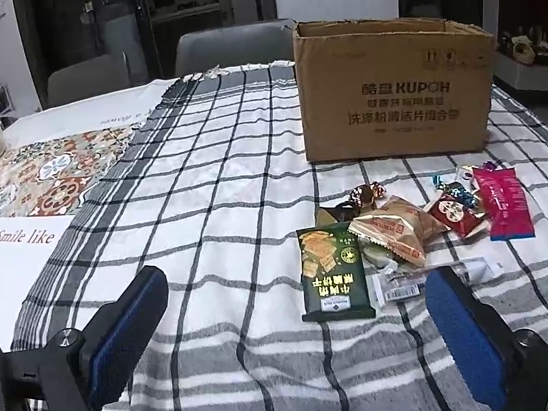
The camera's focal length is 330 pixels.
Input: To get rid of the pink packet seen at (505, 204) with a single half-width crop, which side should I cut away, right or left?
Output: right
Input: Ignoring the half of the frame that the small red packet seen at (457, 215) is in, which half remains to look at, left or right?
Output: left
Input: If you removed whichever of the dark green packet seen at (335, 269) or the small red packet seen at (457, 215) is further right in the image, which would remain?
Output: the dark green packet
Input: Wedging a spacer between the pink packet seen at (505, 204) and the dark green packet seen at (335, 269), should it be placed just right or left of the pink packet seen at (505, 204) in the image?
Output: left
